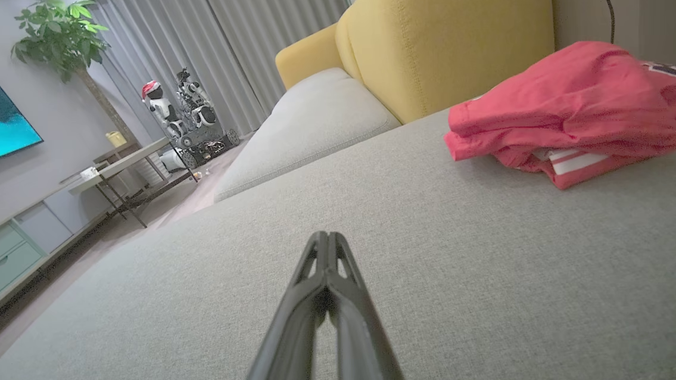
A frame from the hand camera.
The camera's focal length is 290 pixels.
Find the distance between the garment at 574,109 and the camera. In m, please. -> 0.230
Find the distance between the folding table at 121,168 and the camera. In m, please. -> 1.988
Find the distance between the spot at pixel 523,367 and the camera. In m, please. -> 0.166
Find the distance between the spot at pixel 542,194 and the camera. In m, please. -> 0.253
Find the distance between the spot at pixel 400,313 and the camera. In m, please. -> 0.213
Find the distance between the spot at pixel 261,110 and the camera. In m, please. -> 3.876
